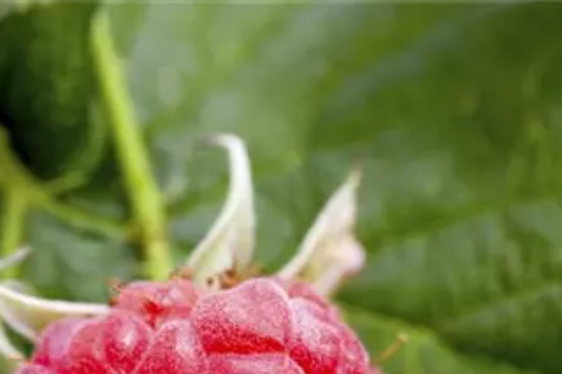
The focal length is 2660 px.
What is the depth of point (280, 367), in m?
0.108
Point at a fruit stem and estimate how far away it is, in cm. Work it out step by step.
Pixel: (130, 151)
Edge pixels: (99, 14), (165, 278)
Size in pixels = √((165 − 99)² + (278 − 14)²) = 272 px
True size ≈ 1.4 cm
Depth = focal length × true size / size in pixels = 2660 × 1.4 / 272 = 13.7 cm
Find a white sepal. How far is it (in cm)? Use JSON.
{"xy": [230, 220], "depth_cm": 11.7}
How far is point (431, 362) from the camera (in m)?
0.139
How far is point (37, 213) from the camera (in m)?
0.138
